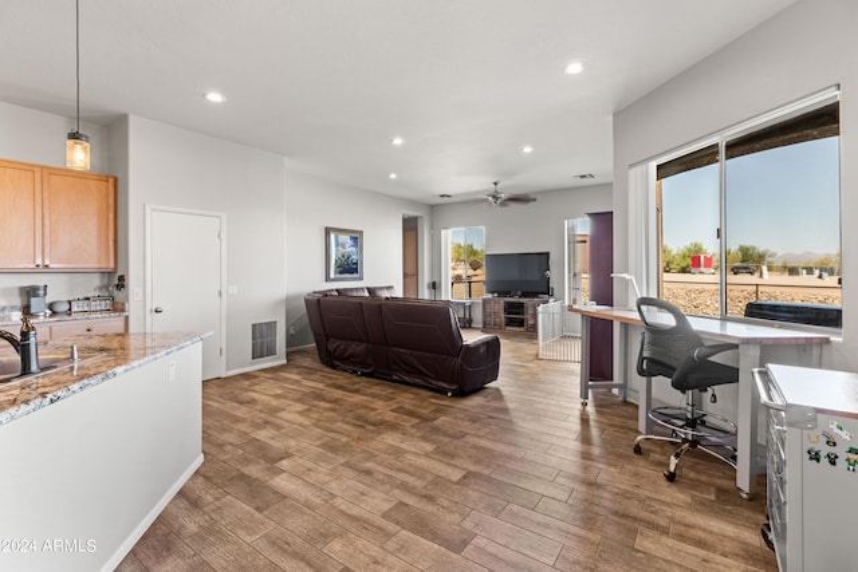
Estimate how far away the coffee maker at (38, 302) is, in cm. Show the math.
Edge pixels: (37, 284), (37, 316)
Real span ≈ 30.8 cm
Apparent span = 316 − 284 = 32 px
Focal length ≈ 390 px
Depth = focal length × real span / apparent span = 390 × 30.8 / 32 = 375.4 cm
